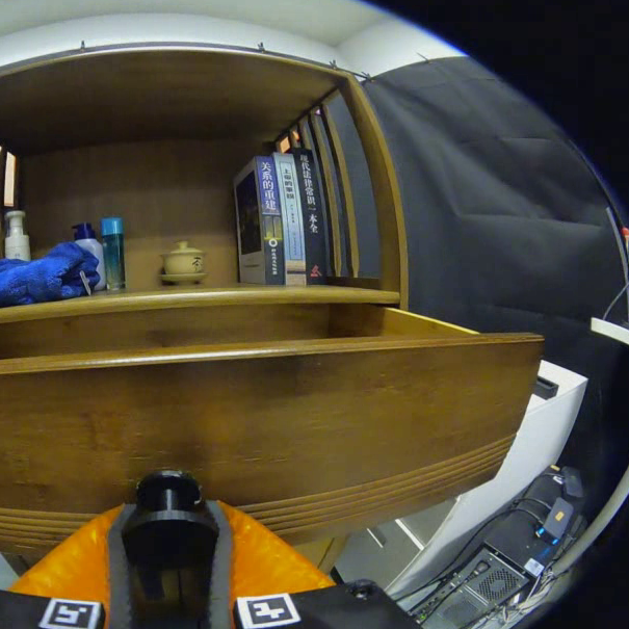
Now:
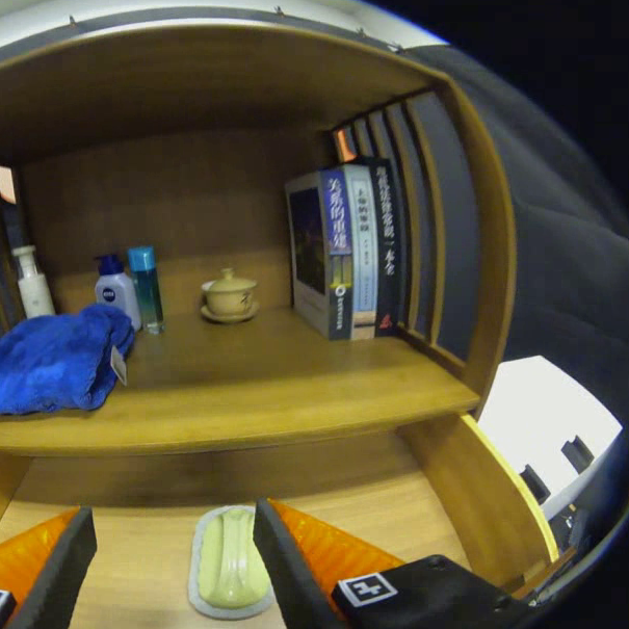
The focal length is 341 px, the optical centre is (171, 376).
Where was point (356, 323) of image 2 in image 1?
[288, 270]
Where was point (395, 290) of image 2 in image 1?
[321, 247]
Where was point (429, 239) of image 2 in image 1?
[341, 195]
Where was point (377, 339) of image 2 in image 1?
[309, 284]
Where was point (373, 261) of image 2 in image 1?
[299, 221]
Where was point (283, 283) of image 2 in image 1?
[230, 260]
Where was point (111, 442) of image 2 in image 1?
[73, 304]
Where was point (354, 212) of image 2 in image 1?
[281, 184]
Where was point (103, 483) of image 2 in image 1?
hidden
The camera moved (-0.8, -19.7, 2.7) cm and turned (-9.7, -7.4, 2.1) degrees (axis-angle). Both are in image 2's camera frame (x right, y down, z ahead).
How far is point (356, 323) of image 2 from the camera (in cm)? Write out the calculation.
Same point in image 1: (288, 270)
Lens distortion: too large to triangulate
Depth ≈ 39.6 cm
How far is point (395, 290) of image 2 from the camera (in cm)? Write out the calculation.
Same point in image 1: (321, 247)
Lens distortion: too large to triangulate
Depth ≈ 36.3 cm
